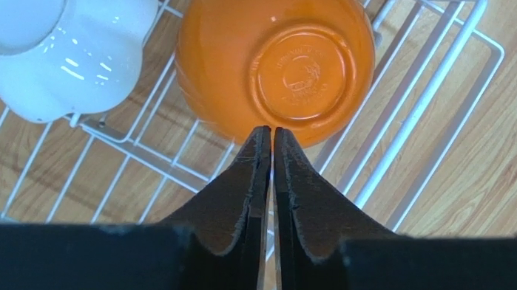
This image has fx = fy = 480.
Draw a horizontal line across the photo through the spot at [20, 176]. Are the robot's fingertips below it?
no
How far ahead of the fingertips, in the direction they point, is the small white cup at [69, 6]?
86 mm
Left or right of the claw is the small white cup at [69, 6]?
left
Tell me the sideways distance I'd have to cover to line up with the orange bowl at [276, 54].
1 mm to the right
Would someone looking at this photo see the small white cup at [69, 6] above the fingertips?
yes
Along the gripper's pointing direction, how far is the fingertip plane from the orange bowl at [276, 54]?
78 mm
